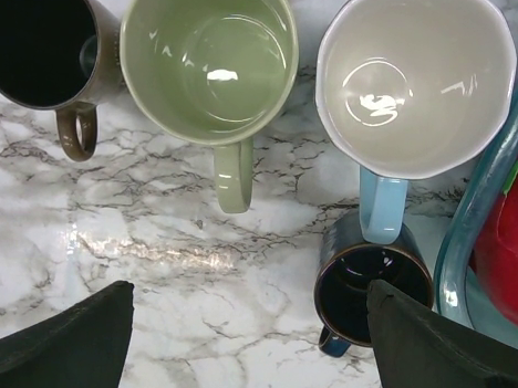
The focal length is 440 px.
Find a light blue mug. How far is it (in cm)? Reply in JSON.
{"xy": [416, 59], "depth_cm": 23.8}
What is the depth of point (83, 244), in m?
0.331
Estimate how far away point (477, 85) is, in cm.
19.2
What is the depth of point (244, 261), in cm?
32.4
